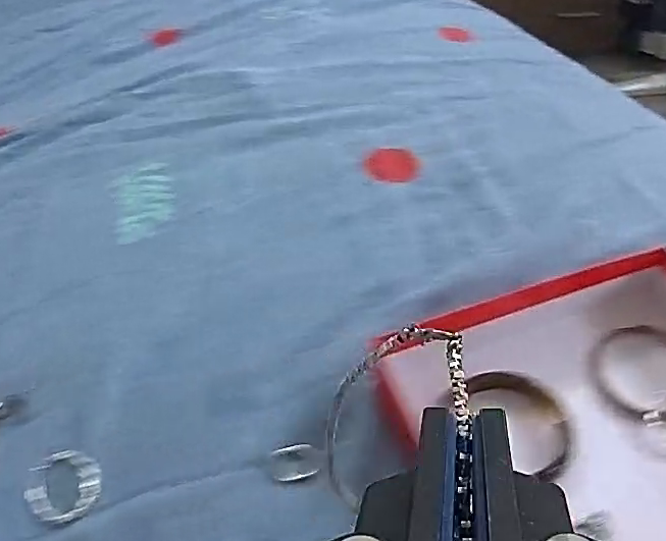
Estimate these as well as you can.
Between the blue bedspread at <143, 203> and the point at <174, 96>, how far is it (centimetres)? 17.2 centimetres
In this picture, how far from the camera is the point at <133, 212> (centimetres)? 46.7 centimetres
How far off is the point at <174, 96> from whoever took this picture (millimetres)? 599 millimetres
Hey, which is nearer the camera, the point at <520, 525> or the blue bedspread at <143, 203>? The point at <520, 525>
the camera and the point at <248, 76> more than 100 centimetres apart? No
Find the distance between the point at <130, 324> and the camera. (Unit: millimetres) 380 millimetres
